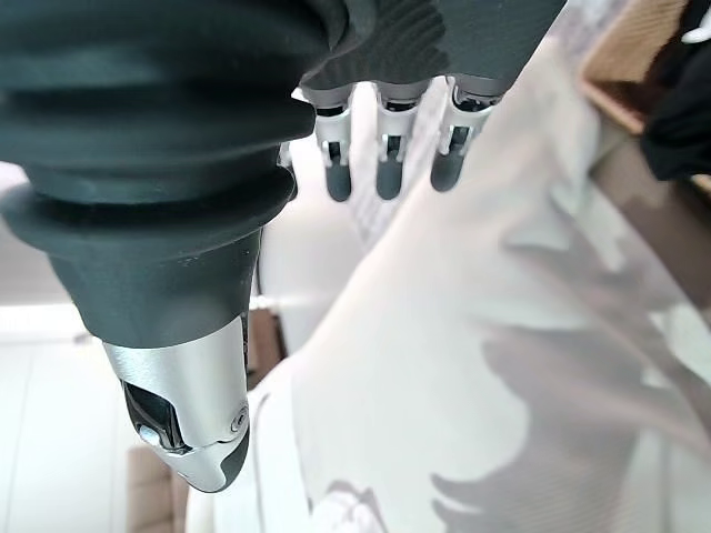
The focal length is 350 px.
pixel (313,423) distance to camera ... 57.4 cm.
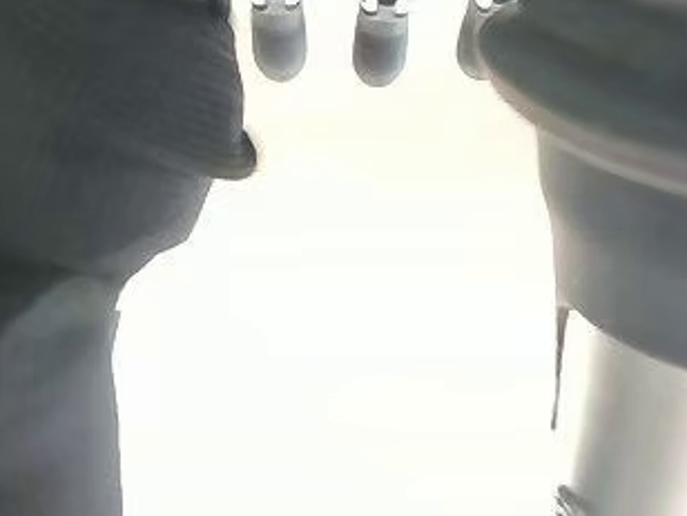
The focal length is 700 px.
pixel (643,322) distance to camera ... 7.0 cm.
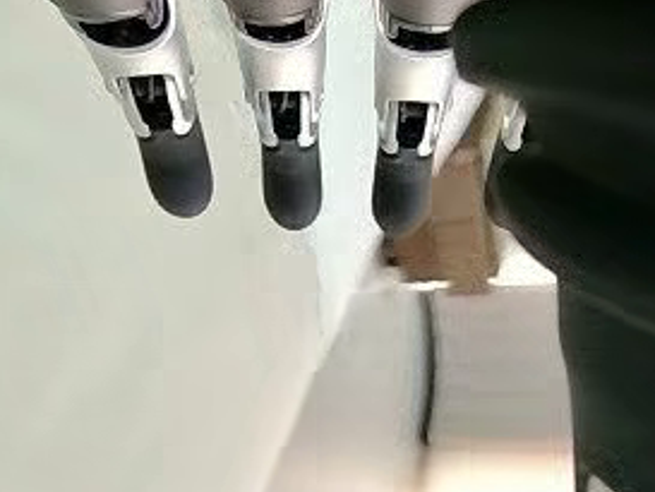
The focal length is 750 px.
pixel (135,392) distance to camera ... 45.4 cm.
